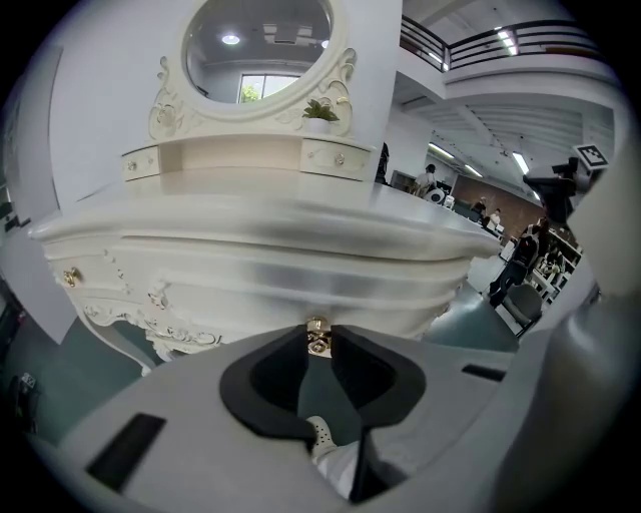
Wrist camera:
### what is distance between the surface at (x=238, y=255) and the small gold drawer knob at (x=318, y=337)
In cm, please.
8.4 centimetres

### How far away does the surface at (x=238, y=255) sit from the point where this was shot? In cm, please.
10.0 centimetres

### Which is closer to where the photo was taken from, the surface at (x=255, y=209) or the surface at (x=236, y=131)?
The surface at (x=255, y=209)

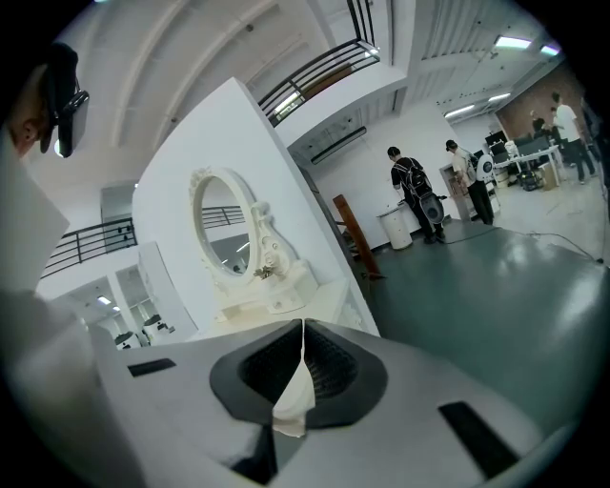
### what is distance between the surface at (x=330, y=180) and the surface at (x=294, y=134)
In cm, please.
128.8 centimetres

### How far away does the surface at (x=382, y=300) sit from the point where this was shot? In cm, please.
137.2 centimetres

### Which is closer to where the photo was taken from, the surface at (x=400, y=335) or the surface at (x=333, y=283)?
The surface at (x=333, y=283)

